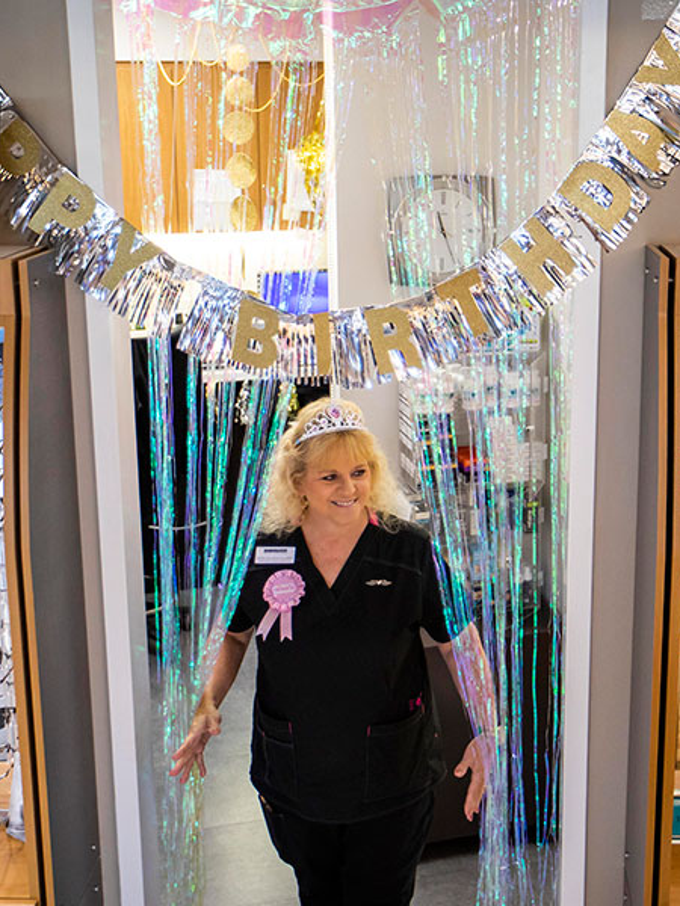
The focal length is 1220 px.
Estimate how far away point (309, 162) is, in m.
2.26
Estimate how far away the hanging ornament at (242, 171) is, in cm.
225.8
